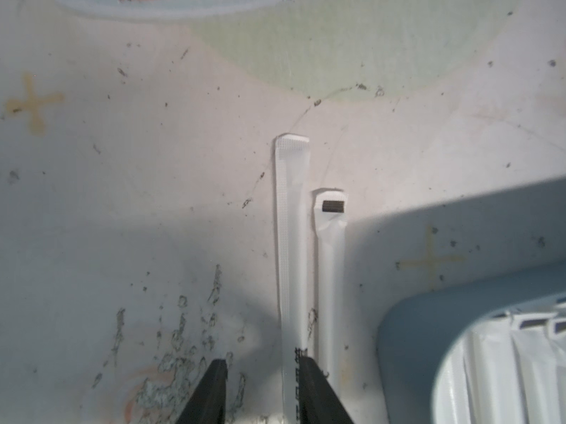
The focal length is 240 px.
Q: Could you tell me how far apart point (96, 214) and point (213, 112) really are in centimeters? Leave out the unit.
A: 6.4
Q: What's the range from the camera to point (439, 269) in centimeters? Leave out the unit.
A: 11.5
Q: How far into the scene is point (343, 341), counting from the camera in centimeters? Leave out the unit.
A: 10.6
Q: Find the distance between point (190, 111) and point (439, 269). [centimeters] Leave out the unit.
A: 13.0
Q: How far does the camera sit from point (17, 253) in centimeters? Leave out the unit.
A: 8.9
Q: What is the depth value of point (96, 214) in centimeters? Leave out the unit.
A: 9.4
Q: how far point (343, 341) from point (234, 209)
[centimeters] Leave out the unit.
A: 7.3
